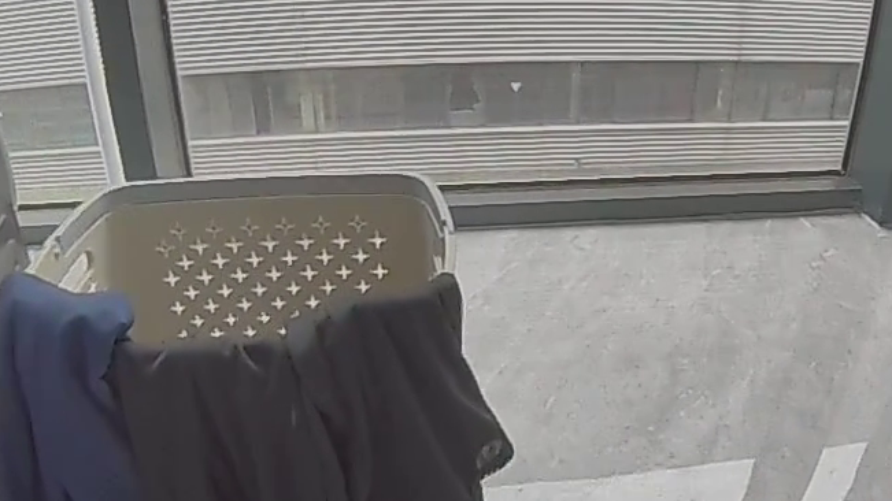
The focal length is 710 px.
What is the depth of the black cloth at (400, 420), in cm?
57.1
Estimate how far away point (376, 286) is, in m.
0.806
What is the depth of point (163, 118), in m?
1.247
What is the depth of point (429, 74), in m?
1.343
